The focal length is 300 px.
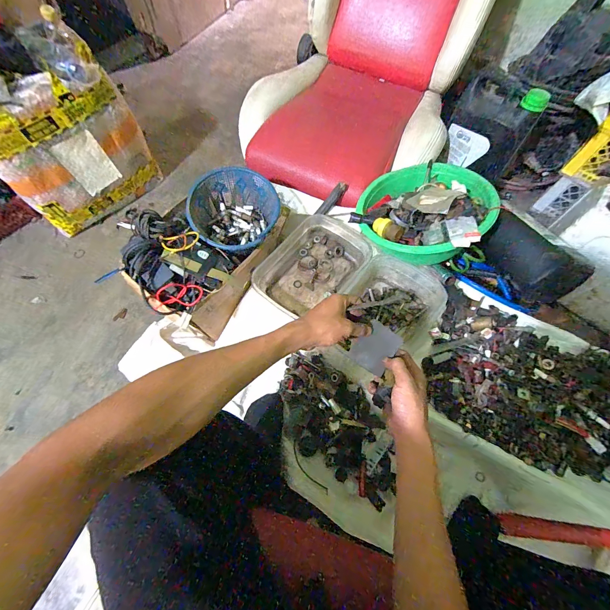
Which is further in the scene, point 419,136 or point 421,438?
point 419,136

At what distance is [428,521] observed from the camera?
355 mm

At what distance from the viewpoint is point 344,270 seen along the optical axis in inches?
27.77

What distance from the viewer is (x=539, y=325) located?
63.5 cm

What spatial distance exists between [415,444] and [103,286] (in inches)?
33.19

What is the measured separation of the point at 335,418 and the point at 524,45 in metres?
1.226

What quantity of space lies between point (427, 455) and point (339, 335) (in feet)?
0.603

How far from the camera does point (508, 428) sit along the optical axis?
554 mm

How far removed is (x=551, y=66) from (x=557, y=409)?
0.753 metres

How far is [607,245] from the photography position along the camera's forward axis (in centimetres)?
62.2

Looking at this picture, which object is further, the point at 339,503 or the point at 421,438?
the point at 339,503

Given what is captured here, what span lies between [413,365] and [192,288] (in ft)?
1.383

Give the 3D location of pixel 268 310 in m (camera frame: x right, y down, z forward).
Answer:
(-0.087, 0.013, 0.712)

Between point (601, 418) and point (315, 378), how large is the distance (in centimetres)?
54.4

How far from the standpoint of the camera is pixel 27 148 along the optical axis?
64.9 cm

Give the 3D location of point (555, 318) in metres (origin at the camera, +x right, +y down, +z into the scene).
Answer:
(0.646, 0.035, 0.775)

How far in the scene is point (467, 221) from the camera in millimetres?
572

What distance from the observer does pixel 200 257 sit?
1.932 feet

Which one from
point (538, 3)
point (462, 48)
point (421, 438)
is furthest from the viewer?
point (538, 3)

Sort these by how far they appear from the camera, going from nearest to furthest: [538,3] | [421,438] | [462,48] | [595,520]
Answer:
1. [421,438]
2. [595,520]
3. [462,48]
4. [538,3]

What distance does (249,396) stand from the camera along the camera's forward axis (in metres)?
0.709

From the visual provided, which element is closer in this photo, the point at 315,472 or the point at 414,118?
the point at 315,472

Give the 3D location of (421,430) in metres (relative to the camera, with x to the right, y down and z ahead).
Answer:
(0.149, 0.161, 0.385)
